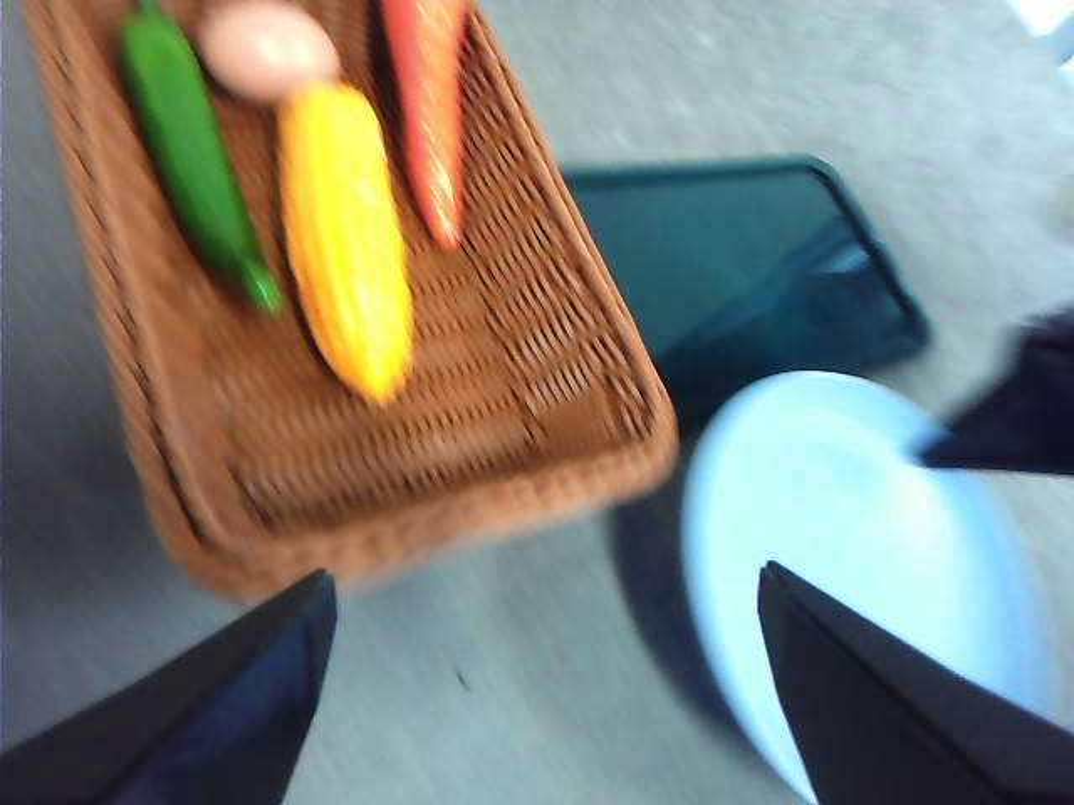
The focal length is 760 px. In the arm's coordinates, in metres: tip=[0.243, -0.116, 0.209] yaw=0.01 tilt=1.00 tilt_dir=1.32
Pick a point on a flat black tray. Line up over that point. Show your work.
Flat black tray: at (739, 270)
Where the gripper would land: (354, 768)
Offset right in the picture ~ 0.194 m
Offset up in the picture ~ 0.286 m
Picture right, in the arm's axes = (cos(yaw), sin(yaw)) = (cos(0.01), sin(0.01)) = (1.000, 0.010)
Picture up, in the arm's axes = (-sin(yaw), cos(yaw)) = (-0.010, 1.000)
Move = offset right * picture right + offset up * picture up = 0.194 * (1.000, 0.010) + 0.286 * (-0.010, 1.000) = (0.191, 0.288) m
Goal = tip + move = (0.243, -0.116) + (0.191, 0.288) = (0.434, 0.172) m
Length of the move = sqrt(0.191**2 + 0.288**2) = 0.346 m
Already lined up (within 0.02 m)? 0.346 >= 0.02, so no
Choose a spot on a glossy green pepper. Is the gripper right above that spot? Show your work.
Glossy green pepper: at (193, 151)
Where the gripper would land: (354, 768)
Offset right in the picture ~ -0.104 m
Offset up in the picture ~ 0.215 m
Picture right, in the arm's axes = (cos(yaw), sin(yaw)) = (cos(0.01), sin(0.01)) = (1.000, 0.010)
Picture up, in the arm's axes = (-sin(yaw), cos(yaw)) = (-0.010, 1.000)
Move = offset right * picture right + offset up * picture up = -0.104 * (1.000, 0.010) + 0.215 * (-0.010, 1.000) = (-0.106, 0.214) m
Goal = tip + move = (0.243, -0.116) + (-0.106, 0.214) = (0.137, 0.098) m
Length of the move = sqrt((-0.106)**2 + 0.214**2) = 0.239 m
Lined up (within 0.02 m)? 0.239 >= 0.02, so no
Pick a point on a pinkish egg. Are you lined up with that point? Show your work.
Pinkish egg: at (271, 44)
Where the gripper would land: (354, 768)
Offset right in the picture ~ -0.086 m
Offset up in the picture ~ 0.276 m
Picture right, in the arm's axes = (cos(yaw), sin(yaw)) = (cos(0.01), sin(0.01)) = (1.000, 0.010)
Picture up, in the arm's axes = (-sin(yaw), cos(yaw)) = (-0.010, 1.000)
Move = offset right * picture right + offset up * picture up = -0.086 * (1.000, 0.010) + 0.276 * (-0.010, 1.000) = (-0.089, 0.275) m
Goal = tip + move = (0.243, -0.116) + (-0.089, 0.275) = (0.154, 0.159) m
Length of the move = sqrt((-0.089)**2 + 0.275**2) = 0.289 m
Lined up (within 0.02 m)? 0.289 >= 0.02, so no
